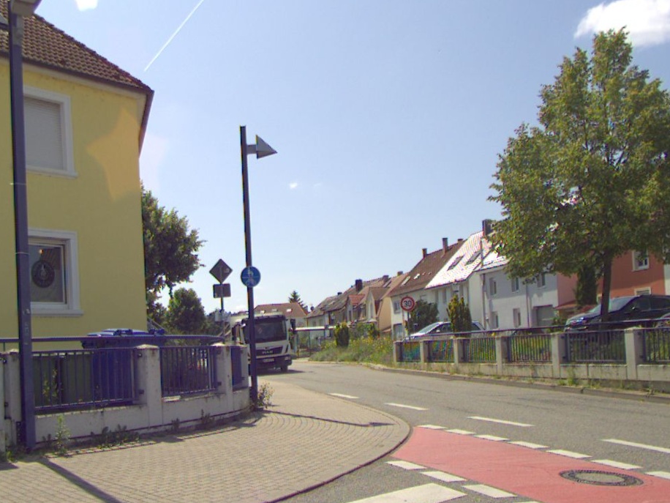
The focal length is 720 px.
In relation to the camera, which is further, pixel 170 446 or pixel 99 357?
pixel 99 357

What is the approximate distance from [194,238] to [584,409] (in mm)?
37139

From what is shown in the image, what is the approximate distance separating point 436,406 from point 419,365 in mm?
12625

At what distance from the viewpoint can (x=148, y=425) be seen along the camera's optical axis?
1009cm

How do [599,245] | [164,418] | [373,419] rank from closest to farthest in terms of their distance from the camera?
[164,418]
[373,419]
[599,245]

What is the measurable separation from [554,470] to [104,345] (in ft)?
19.7

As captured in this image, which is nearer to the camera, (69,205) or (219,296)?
(69,205)

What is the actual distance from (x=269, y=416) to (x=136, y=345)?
2833mm

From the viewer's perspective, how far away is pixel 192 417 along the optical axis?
11.0 metres

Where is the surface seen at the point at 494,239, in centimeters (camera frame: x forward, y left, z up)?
(2368, -483, 30)

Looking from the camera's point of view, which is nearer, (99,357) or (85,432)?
(85,432)

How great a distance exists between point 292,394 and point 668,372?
818cm

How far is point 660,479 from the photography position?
7447 millimetres

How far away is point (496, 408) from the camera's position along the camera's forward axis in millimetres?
13635

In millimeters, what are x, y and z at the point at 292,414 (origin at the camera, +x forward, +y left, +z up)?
(12397, 756, -2711)

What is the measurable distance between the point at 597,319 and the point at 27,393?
1811cm

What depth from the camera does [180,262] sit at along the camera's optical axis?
4500 centimetres

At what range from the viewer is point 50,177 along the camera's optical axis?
15514 mm

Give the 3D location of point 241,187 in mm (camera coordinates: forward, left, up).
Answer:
(15013, 1965, 1261)

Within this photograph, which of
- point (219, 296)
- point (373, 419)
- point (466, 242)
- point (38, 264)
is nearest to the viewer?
point (373, 419)

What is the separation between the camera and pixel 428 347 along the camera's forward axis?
27.1 m

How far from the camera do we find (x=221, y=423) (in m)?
11.1

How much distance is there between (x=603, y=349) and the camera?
19646mm
